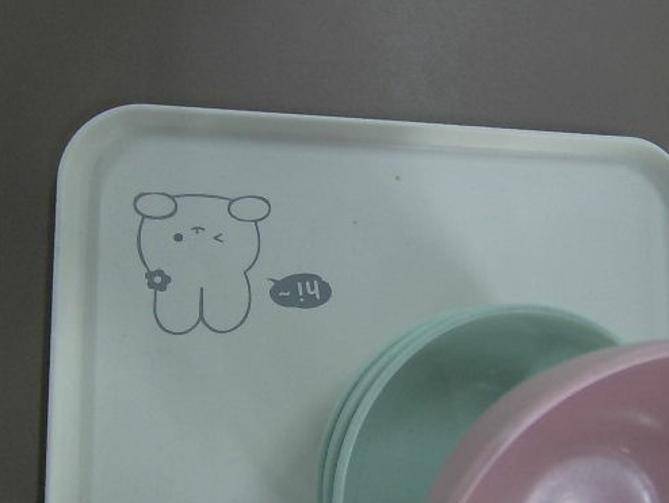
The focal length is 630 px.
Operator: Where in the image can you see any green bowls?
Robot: (428, 419)
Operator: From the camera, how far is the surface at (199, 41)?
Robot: Estimated at 30 cm.
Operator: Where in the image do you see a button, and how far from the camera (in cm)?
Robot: I can't find the button in this picture.
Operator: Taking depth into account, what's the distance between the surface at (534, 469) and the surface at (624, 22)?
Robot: The distance is about 26 cm.
